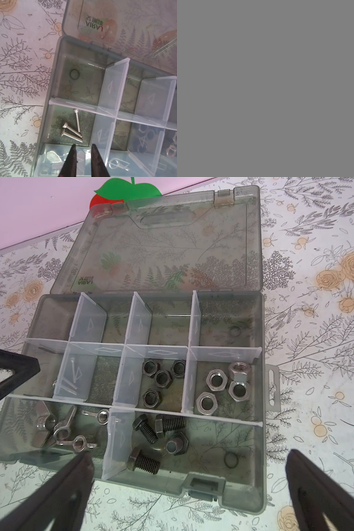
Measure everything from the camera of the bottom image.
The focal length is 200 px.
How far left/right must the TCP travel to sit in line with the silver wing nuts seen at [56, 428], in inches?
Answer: 6.5 inches left, approximately.
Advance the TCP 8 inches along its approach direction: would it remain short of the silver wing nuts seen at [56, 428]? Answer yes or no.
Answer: no
